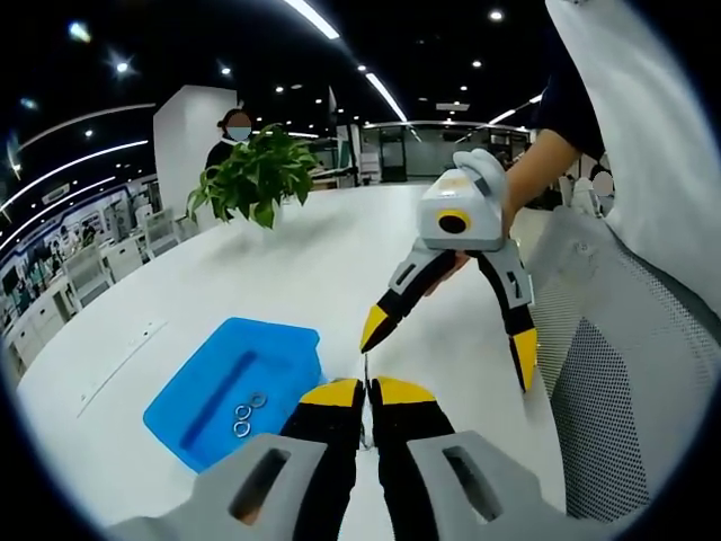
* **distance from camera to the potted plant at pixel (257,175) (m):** 0.5
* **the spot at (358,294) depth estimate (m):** 0.4
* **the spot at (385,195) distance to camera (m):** 1.2
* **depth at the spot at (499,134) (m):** 4.5
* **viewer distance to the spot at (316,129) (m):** 4.9
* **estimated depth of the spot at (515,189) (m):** 0.2
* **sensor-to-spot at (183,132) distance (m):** 1.9
